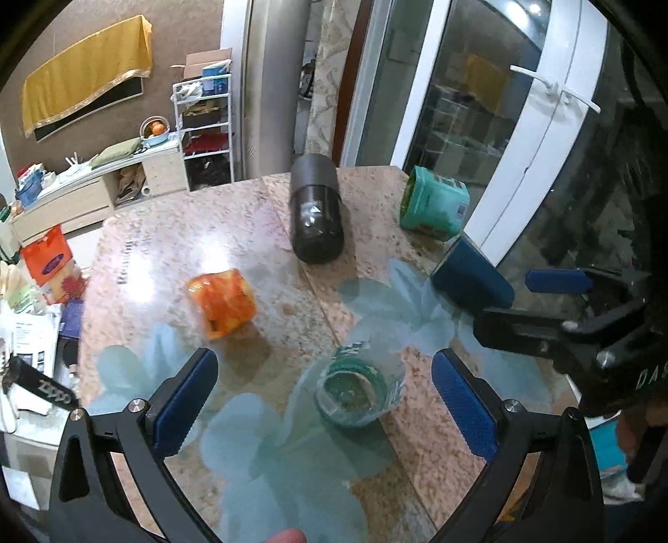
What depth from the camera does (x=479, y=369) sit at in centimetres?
27.2

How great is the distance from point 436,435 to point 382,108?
166.6cm

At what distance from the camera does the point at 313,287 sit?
1.040 ft

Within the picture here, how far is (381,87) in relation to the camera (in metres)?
1.210

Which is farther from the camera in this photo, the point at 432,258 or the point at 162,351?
the point at 432,258

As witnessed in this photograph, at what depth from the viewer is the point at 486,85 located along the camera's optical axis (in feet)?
3.769

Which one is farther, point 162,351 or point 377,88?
point 377,88

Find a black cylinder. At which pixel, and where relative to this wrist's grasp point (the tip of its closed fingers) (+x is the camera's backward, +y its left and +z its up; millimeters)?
[315, 212], offset (-167, 16, 112)

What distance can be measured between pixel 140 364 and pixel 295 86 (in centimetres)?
165.0

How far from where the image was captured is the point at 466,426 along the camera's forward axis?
0.236 ft

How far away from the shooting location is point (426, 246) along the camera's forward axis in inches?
15.77

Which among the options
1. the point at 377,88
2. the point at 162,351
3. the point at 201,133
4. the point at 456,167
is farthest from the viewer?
the point at 456,167

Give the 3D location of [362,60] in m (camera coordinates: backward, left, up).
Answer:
(-1.067, -0.192, 1.241)

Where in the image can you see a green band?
(359, 390)

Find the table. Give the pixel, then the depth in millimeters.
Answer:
(159, 234), 335 millimeters

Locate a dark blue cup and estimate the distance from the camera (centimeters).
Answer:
[471,278], 29.2 centimeters

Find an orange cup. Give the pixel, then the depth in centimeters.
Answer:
[223,303], 22.1 centimeters

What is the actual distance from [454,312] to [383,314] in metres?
0.110

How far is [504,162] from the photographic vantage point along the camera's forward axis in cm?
57.8

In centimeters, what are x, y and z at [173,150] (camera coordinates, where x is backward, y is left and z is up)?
(-123.7, 96.3, 78.7)

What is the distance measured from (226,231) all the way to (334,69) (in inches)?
51.46

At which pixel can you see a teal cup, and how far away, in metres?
[434, 204], 0.350 metres

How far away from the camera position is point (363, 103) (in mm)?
1284
